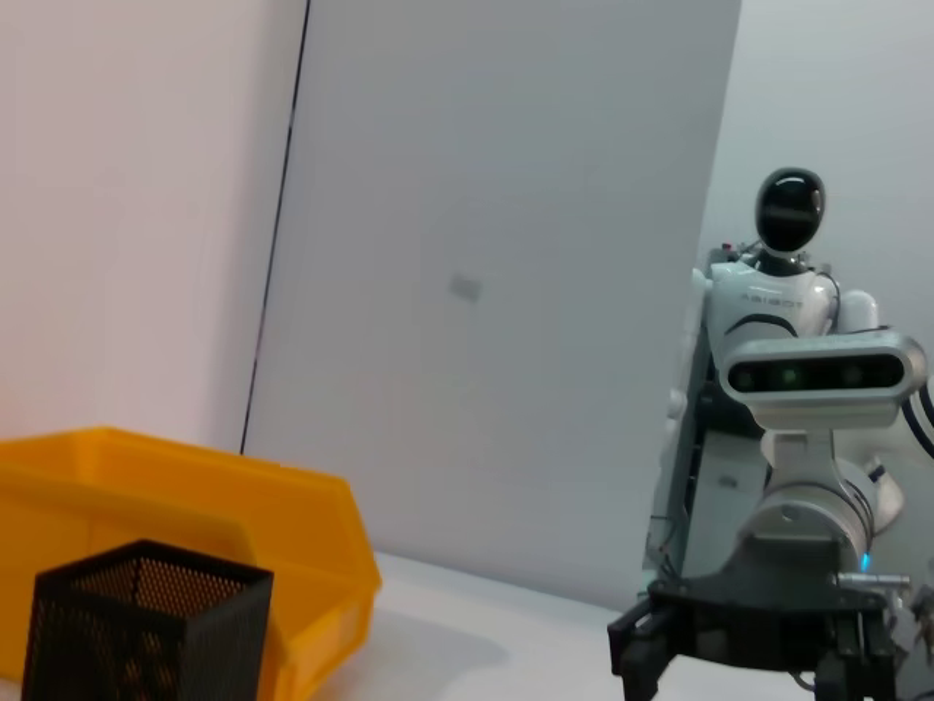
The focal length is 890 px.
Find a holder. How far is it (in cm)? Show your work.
Position in the image: (146, 622)
Endpoints: (31, 620), (267, 620)
Size in pixels = 267 - 31 = 236 px
Real size ≈ 9.6 cm
Depth = focal length × real size / size in pixels = 890 × 9.6 / 236 = 36.2 cm
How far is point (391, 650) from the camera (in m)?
0.629
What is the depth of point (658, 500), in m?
2.624
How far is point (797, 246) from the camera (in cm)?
224.6
